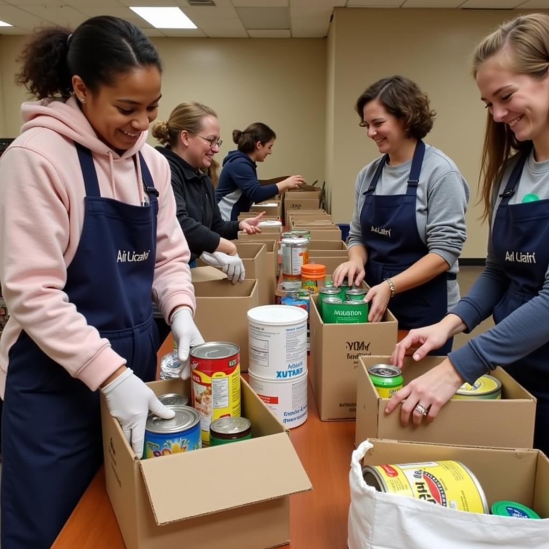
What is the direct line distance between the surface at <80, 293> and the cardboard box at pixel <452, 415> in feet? Roughly 2.7 ft
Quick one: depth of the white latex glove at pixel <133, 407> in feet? Roughly 5.0 ft
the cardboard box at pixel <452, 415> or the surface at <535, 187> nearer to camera The cardboard box at pixel <452, 415>
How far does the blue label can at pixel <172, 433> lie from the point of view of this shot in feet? Roughly 4.7 ft
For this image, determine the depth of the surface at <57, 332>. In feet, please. Roughly 5.1 ft
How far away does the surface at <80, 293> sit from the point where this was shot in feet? Roughly 5.5 ft
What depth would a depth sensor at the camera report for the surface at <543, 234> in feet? Roughly 5.9 ft
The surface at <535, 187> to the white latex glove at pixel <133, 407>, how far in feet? Roughly 3.6 ft
